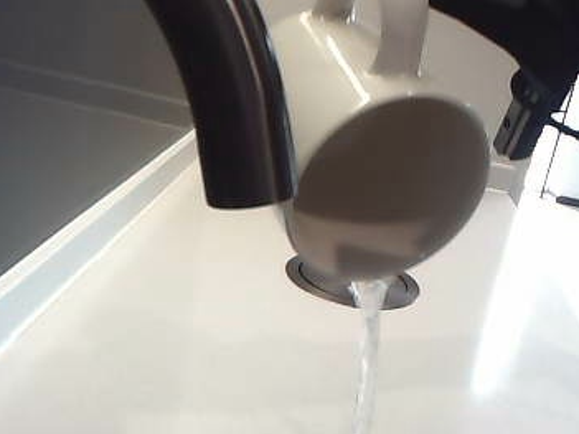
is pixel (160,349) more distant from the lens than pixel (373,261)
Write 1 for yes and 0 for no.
1
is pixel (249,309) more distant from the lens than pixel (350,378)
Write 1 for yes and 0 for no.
1
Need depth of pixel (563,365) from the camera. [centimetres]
79.3 cm
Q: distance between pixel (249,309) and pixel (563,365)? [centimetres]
34.3 cm
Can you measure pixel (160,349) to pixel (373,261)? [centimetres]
41.1 cm
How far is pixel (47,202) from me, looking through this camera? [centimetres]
73.9 cm
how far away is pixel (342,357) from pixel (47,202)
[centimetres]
32.3 cm
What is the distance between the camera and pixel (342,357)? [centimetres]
73.6 cm
